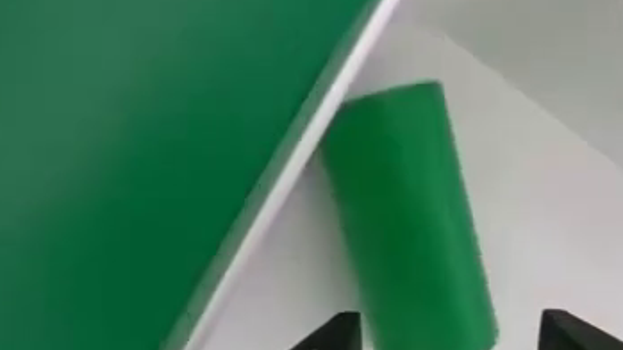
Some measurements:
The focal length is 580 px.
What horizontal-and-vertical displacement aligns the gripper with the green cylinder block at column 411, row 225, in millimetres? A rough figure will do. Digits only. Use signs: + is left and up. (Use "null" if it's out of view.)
(+6, +13)
